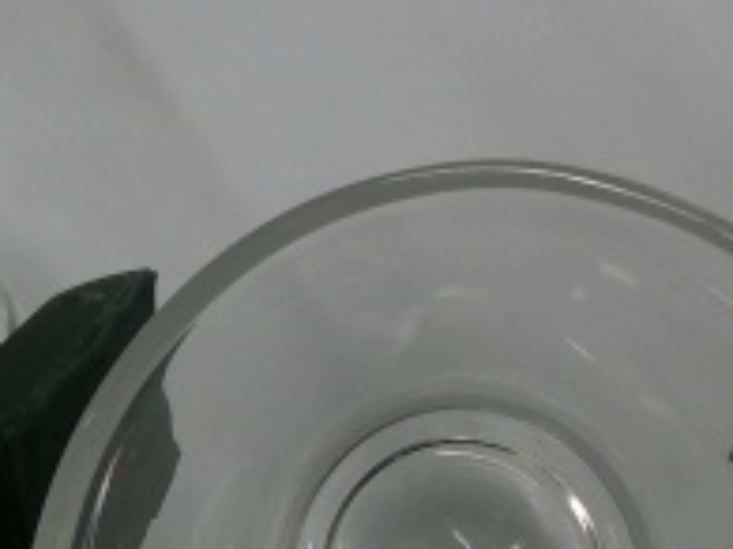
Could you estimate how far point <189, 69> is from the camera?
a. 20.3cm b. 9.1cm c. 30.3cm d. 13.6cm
a
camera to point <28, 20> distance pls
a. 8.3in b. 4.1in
a
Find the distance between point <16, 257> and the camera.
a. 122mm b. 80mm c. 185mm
c
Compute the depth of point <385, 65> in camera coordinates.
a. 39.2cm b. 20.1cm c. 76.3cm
b
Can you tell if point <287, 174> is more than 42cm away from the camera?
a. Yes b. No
b
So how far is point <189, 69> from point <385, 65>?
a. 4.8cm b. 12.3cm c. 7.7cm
a
